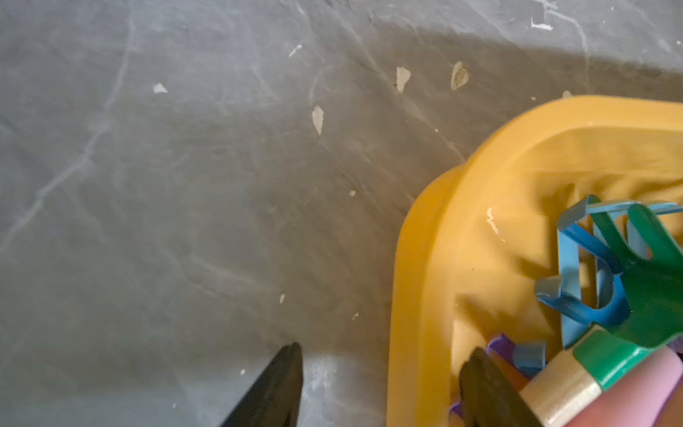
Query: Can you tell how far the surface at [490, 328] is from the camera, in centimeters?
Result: 14.1 centimetres
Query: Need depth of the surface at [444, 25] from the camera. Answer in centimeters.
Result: 13.9 centimetres
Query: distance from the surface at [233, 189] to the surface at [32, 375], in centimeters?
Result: 8.8 centimetres
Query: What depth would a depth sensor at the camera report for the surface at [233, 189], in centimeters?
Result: 13.1 centimetres
